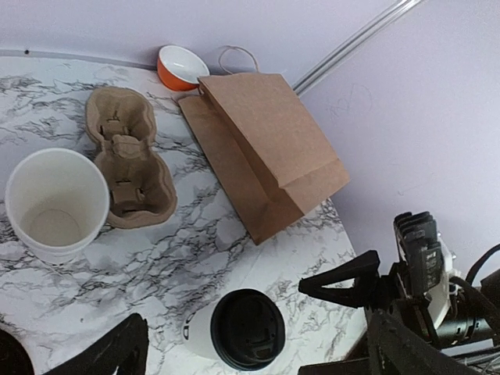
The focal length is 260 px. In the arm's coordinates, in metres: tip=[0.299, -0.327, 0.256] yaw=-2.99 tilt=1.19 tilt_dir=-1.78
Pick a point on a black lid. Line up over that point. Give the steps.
Black lid: at (247, 326)
Spot straight below the gripper: (117, 334)
Gap right in the image ≈ 0.096 m
Gap up in the image ≈ 0.020 m
Image right, in the arm's axes = (cos(yaw), sin(yaw)) = (cos(-2.99), sin(-2.99)) = (-0.989, -0.151)
Image up, in the arm's axes = (-sin(yaw), cos(yaw)) = (0.151, -0.989)
Move = gap right × image right + gap up × image up = 0.096 × (-0.989, -0.151) + 0.020 × (0.151, -0.989) = (-0.092, -0.034) m
Goal = tip + move = (0.299, -0.327) + (-0.092, -0.034) = (0.207, -0.361) m
Distance to move = √((-0.092)² + (-0.034)²) = 0.098 m
Already lined up (within 0.02 m)? 0.098 ≥ 0.02, so no
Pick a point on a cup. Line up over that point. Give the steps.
Cup: at (56, 191)
Spot straight below the gripper: (117, 334)
Gap right in the image ≈ -0.110 m
Gap up in the image ≈ 0.120 m
Image right, in the arm's axes = (cos(yaw), sin(yaw)) = (cos(-2.99), sin(-2.99)) = (-0.989, -0.151)
Image up, in the arm's axes = (-sin(yaw), cos(yaw)) = (0.151, -0.989)
Move = gap right × image right + gap up × image up = -0.110 × (-0.989, -0.151) + 0.120 × (0.151, -0.989) = (0.127, -0.102) m
Goal = tip + move = (0.299, -0.327) + (0.127, -0.102) = (0.426, -0.429) m
Distance to move = √(0.127² + (-0.102)²) = 0.163 m
Already lined up (within 0.02 m)? 0.163 ≥ 0.02, so no
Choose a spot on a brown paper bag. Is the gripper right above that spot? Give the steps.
Brown paper bag: at (276, 167)
Spot straight below the gripper: (117, 334)
Gap right in the image ≈ 0.160 m
Gap up in the image ≈ 0.261 m
Image right, in the arm's axes = (cos(yaw), sin(yaw)) = (cos(-2.99), sin(-2.99)) = (-0.989, -0.151)
Image up, in the arm's axes = (-sin(yaw), cos(yaw)) = (0.151, -0.989)
Move = gap right × image right + gap up × image up = 0.160 × (-0.989, -0.151) + 0.261 × (0.151, -0.989) = (-0.119, -0.282) m
Goal = tip + move = (0.299, -0.327) + (-0.119, -0.282) = (0.180, -0.609) m
Distance to move = √((-0.119)² + (-0.282)²) = 0.306 m
Lined up (within 0.02 m)? 0.306 ≥ 0.02, so no
